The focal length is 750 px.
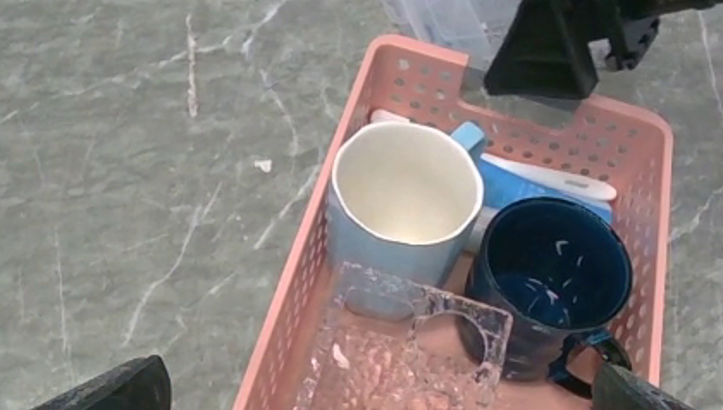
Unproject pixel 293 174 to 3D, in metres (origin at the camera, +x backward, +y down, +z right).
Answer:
(-0.538, -0.020, -0.047)

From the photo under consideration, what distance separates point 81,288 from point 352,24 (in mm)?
306

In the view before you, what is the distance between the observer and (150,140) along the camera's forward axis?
1.776 ft

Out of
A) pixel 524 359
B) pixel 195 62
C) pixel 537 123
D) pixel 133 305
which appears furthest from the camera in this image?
pixel 195 62

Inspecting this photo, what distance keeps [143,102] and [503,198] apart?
268mm

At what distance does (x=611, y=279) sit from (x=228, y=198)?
0.852 feet

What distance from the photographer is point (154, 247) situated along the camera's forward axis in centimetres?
49.2

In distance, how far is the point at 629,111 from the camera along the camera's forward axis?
499 millimetres

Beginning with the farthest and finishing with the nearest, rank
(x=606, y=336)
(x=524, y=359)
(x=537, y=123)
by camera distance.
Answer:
(x=537, y=123), (x=524, y=359), (x=606, y=336)

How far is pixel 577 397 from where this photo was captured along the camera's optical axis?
1.514 ft

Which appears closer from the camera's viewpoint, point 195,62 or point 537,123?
point 537,123

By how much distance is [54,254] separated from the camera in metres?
0.480

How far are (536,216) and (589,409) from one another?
13.1cm

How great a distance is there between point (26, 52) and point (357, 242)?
32.5 cm

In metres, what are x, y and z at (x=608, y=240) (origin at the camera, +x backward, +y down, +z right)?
(-0.429, 0.021, 0.145)

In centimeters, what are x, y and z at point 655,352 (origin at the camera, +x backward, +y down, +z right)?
(-39.3, 8.1, 16.1)

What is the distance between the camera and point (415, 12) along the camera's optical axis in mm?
600

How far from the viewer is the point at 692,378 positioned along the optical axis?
47.9 cm

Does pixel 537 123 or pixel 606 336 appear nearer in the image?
pixel 606 336

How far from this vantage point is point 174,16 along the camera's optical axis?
2.012ft

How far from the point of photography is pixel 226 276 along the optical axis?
0.485m

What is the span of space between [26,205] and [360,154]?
233 millimetres
